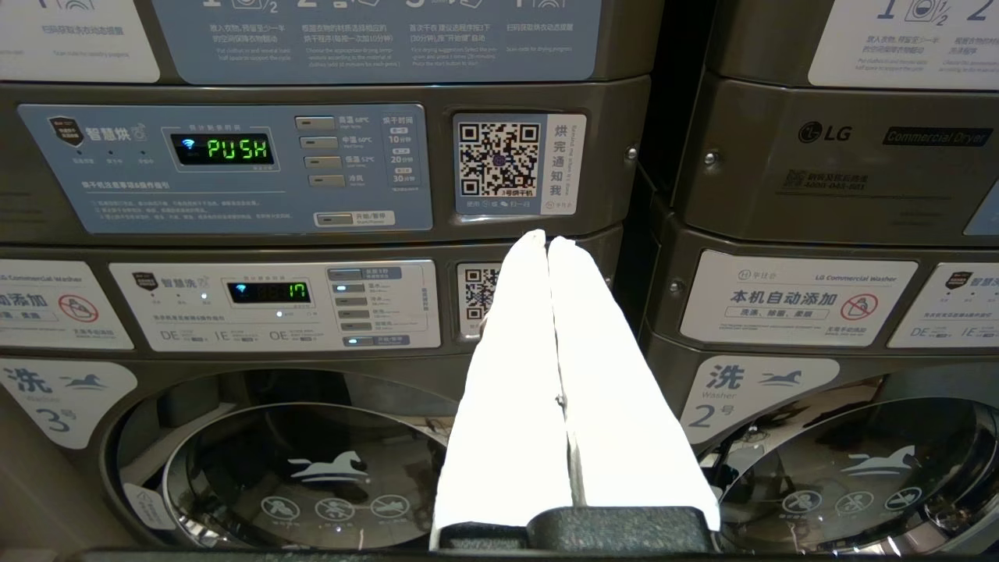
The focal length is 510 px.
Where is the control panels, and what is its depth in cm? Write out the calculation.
Location: (226, 168)
Edge pixels: (51, 169), (428, 169)
Apparent size = 428 - 51 = 377 px
Actual size ≈ 28.4 cm
Distance from the camera = focal length * actual size / apparent size = 510 * 28.4 / 377 = 38.4 cm
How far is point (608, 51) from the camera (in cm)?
35.8
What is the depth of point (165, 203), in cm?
39.7
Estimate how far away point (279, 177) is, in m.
0.387
